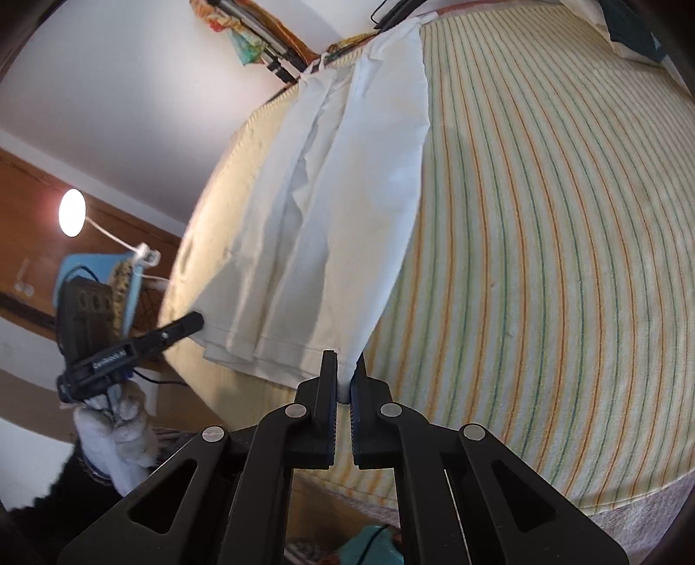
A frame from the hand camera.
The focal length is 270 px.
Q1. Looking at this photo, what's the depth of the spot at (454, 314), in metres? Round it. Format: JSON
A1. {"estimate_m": 0.12}

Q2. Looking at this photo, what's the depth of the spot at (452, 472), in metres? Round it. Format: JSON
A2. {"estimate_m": 0.06}

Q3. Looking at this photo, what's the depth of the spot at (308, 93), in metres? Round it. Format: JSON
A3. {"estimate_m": 0.29}

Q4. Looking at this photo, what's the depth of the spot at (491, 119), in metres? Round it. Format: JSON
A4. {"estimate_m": 0.13}

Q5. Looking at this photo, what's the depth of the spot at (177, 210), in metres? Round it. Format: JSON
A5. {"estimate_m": 1.27}

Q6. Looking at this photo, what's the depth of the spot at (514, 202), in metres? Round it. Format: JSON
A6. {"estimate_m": 0.11}

